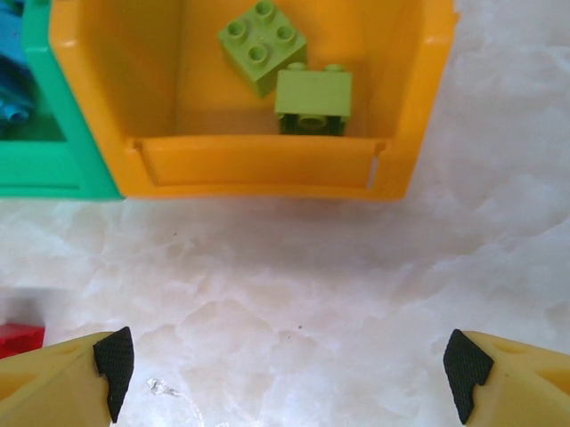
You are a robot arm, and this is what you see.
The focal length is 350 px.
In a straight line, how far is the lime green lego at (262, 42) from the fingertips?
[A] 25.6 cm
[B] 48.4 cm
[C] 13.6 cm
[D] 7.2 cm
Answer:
C
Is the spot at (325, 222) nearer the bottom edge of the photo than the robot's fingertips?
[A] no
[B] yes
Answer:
A
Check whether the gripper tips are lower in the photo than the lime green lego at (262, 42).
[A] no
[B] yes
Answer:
B
